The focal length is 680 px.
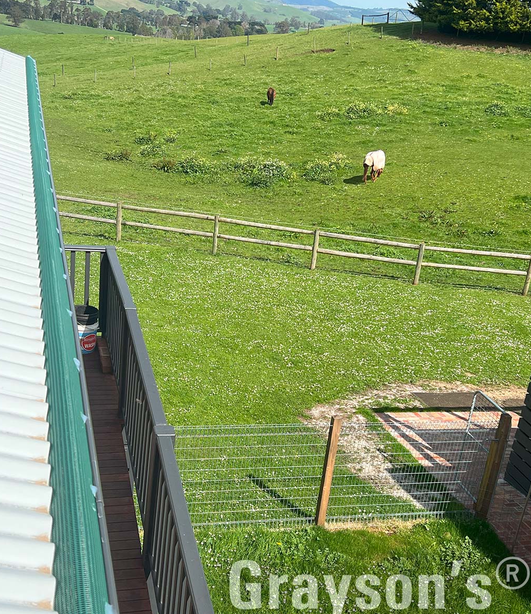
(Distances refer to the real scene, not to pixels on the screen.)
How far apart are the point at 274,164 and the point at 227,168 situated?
2.06 metres

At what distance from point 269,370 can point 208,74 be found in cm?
3471

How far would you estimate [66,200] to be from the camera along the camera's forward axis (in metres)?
19.8

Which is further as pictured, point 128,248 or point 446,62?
point 446,62

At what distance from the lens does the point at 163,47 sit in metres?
55.8

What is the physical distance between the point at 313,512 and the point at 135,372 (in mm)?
3500

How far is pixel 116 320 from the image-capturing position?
738 cm

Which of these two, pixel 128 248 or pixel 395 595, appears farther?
pixel 128 248

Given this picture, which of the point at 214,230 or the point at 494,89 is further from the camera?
the point at 494,89

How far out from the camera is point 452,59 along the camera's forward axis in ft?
134

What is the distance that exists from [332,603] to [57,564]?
5.11 metres

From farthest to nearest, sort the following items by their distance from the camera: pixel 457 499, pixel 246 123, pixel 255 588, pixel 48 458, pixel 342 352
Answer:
pixel 246 123, pixel 342 352, pixel 457 499, pixel 255 588, pixel 48 458

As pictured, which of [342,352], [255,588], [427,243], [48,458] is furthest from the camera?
[427,243]

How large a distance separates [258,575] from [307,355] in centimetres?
615

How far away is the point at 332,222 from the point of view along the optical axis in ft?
78.8

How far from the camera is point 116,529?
18.3ft

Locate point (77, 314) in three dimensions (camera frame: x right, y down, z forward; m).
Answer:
(-2.30, 0.09, 8.30)

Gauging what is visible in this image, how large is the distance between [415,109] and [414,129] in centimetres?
257

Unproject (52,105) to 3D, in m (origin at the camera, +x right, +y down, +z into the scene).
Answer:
(-12.20, -11.55, 38.98)

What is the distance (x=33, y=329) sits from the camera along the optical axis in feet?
12.9

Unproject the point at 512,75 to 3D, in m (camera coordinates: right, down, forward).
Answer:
(13.85, -12.97, 38.10)

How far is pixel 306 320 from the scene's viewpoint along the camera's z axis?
48.3ft

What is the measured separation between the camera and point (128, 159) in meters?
31.0
